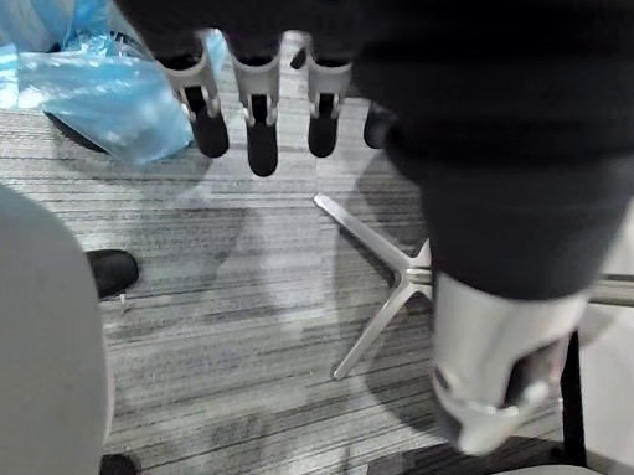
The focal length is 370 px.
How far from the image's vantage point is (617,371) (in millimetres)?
802

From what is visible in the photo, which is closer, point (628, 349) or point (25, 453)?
point (25, 453)

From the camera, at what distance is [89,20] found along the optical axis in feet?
1.514

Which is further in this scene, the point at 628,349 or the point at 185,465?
the point at 628,349

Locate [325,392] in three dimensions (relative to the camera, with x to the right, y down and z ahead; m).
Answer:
(0.015, 0.274, 0.672)

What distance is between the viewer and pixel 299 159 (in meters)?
0.666

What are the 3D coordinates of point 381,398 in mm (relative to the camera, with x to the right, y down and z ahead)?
(122, 304, 721)

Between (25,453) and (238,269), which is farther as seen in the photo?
(238,269)

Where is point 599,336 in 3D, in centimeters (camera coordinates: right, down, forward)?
(60.3, 21.1, 83.1)

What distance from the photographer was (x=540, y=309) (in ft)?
0.186

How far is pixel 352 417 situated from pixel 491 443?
686 millimetres

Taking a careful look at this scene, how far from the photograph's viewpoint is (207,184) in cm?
59.2

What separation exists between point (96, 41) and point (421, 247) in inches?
24.69

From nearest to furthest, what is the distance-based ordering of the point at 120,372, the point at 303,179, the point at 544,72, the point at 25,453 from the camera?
1. the point at 544,72
2. the point at 25,453
3. the point at 120,372
4. the point at 303,179

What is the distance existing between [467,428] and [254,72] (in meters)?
0.115

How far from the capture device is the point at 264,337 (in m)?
0.627

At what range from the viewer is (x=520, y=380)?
65mm

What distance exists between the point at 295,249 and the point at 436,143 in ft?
1.996

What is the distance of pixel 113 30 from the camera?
48.6 centimetres

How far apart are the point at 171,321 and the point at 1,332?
47.6 centimetres

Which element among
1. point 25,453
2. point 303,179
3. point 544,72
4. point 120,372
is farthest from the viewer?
point 303,179

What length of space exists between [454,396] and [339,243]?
24.52 inches

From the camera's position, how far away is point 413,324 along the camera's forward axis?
2.495 ft
